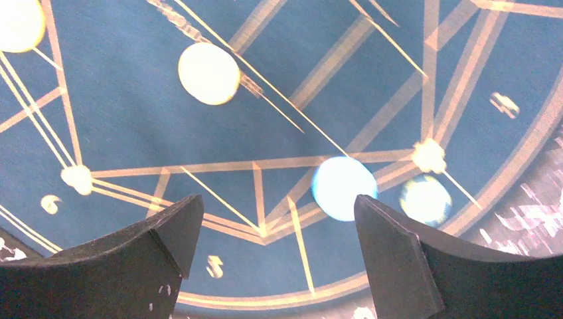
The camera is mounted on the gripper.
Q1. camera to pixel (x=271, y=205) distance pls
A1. 24.7 cm.

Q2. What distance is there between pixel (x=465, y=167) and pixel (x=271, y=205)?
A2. 17.0 cm.

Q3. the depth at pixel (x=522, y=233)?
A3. 26.5 cm.

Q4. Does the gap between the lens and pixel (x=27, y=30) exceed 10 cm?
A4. Yep.

